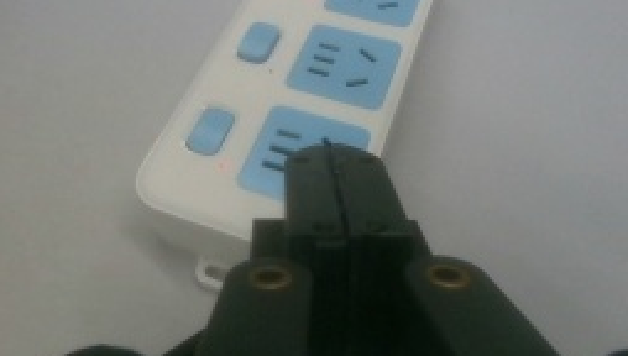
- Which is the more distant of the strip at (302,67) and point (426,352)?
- the strip at (302,67)
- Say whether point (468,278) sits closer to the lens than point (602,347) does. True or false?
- true
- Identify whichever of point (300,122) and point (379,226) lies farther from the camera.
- point (300,122)
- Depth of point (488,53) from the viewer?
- approx. 9.4 inches
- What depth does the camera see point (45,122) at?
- approx. 8.4 inches
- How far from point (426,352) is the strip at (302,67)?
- approx. 5.4 inches
